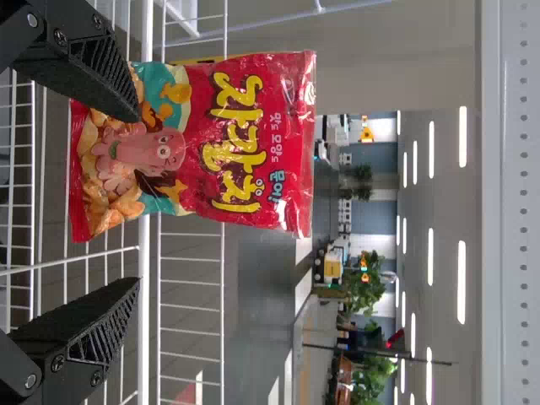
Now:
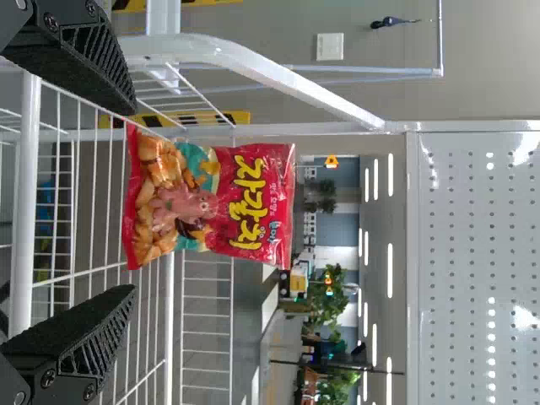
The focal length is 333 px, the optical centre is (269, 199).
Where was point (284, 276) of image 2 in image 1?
[318, 261]
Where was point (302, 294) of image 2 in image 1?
[337, 280]
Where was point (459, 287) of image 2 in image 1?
out of view
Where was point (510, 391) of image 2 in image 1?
out of view
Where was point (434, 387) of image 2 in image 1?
[526, 274]
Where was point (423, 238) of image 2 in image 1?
[509, 45]
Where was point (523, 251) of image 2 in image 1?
out of view
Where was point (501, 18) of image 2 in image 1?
out of view
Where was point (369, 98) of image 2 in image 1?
[411, 26]
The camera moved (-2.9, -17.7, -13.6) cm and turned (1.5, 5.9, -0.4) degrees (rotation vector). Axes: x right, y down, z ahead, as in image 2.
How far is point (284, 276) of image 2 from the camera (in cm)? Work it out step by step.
In image 1: (318, 261)
Lens distortion: small
Without the rotation = (318, 261) rotated by (-1.5, -5.9, 0.4) degrees = (283, 270)
Shift in y = 270 − 276 = -6 px, too small to triangulate
Depth by eye ≈ 829.7 cm
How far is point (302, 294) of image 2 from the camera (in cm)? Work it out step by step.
In image 1: (337, 280)
Lens distortion: small
Without the rotation = (337, 280) rotated by (-1.5, -5.9, 0.4) degrees = (302, 288)
Shift in y = 288 − 294 = -6 px, too small to triangulate
Depth by eye ≈ 828.1 cm
